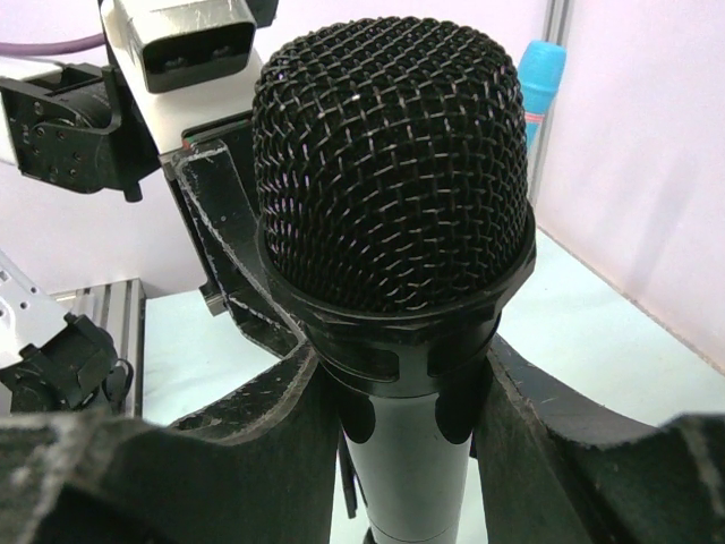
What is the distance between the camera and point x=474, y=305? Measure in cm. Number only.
8.0

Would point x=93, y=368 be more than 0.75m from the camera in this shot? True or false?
false

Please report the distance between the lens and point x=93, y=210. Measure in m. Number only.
0.747

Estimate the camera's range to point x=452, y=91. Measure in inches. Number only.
2.6

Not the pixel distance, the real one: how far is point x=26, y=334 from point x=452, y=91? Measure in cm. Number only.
49.8

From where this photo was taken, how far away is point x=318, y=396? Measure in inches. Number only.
4.1

